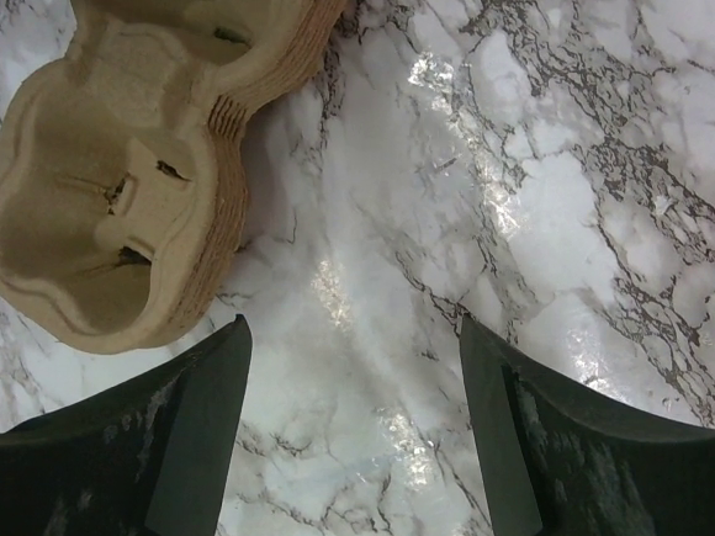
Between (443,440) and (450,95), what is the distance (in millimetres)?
153

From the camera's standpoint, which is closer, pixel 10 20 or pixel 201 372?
pixel 201 372

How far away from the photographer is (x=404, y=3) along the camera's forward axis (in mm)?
217

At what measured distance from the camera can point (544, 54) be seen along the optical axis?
0.656 ft

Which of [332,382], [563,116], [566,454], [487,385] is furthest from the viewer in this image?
[332,382]

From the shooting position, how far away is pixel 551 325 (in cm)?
20.0

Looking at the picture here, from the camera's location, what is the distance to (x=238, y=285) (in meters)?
0.243

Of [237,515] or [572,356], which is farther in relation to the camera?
[237,515]

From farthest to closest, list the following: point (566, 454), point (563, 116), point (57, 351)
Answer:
point (57, 351) → point (563, 116) → point (566, 454)

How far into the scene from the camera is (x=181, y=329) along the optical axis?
19.6 cm

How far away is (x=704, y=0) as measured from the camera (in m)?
0.183

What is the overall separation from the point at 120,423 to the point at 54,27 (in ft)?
0.942

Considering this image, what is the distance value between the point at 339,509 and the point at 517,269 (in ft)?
0.460

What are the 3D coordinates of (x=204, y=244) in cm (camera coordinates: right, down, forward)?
(-5.6, -0.9, 17.8)

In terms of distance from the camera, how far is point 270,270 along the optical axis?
0.782ft

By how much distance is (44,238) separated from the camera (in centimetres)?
21.9

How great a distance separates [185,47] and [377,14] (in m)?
0.091

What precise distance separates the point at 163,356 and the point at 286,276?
8.3 cm

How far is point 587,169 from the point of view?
0.196m

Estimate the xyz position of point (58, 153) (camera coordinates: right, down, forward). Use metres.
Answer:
(-0.127, -0.049, 0.208)

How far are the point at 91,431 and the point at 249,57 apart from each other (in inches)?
5.35

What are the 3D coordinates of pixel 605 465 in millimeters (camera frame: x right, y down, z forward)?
(30, 24, 57)

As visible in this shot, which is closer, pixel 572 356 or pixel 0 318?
pixel 572 356
